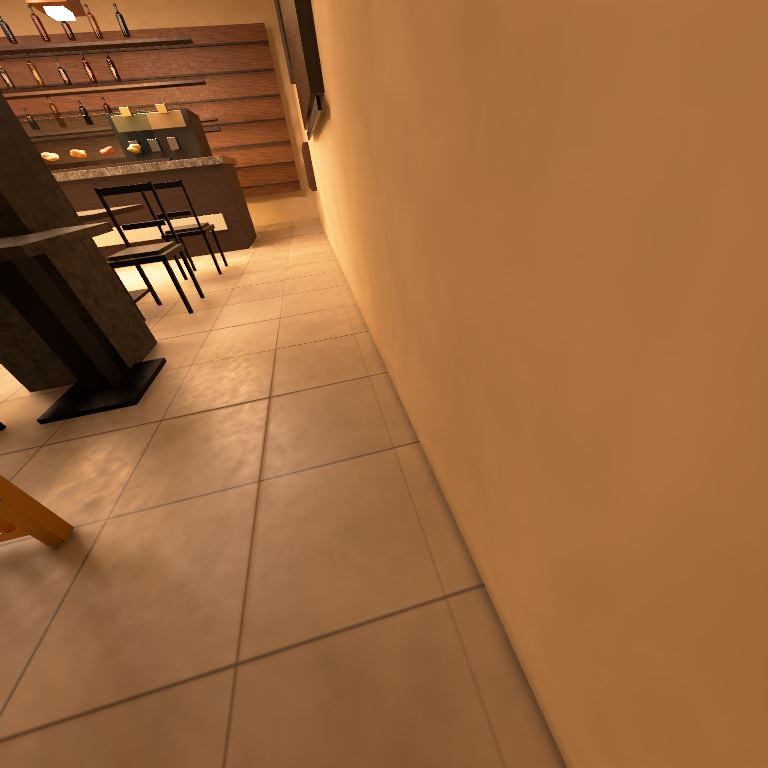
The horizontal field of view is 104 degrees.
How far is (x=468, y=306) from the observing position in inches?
20.00

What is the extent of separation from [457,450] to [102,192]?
321.4cm

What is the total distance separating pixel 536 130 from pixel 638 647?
528mm

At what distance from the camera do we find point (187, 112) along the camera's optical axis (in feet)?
12.023

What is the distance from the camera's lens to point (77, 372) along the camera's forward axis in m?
1.509

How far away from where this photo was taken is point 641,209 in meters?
0.214

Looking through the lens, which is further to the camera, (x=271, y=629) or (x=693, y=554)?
(x=271, y=629)

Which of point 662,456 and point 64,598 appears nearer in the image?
point 662,456

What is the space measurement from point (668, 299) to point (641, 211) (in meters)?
0.067

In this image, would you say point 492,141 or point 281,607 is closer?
point 492,141

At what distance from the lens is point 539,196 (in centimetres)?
30.4

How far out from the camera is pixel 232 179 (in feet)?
14.464

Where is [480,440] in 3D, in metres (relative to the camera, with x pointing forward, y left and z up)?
(0.579, -0.188, -0.110)

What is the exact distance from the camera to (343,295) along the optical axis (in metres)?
2.509

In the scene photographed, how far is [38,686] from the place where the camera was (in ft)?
2.199

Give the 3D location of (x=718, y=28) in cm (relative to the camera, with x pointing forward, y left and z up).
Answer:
(15.9, -17.9, 19.0)

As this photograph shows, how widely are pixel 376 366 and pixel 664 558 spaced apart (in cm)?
138.5

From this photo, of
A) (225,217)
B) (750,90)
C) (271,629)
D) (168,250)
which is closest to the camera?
(750,90)

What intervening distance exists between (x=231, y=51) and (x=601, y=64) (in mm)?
7559

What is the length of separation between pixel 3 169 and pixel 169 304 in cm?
154.3

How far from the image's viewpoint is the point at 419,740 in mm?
556

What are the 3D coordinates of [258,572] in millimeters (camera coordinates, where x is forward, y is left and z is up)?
(819, 346, -520)

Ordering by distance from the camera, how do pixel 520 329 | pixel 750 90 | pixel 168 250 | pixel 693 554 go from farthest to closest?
1. pixel 168 250
2. pixel 520 329
3. pixel 693 554
4. pixel 750 90
